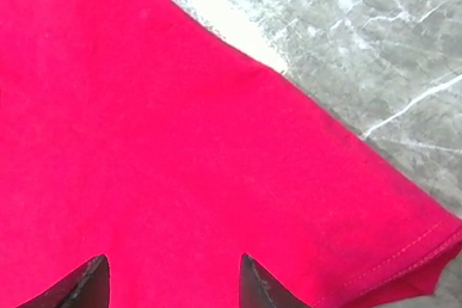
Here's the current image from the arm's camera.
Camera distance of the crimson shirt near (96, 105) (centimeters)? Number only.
25.1
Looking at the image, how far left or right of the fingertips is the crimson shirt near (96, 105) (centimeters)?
left by 4.5
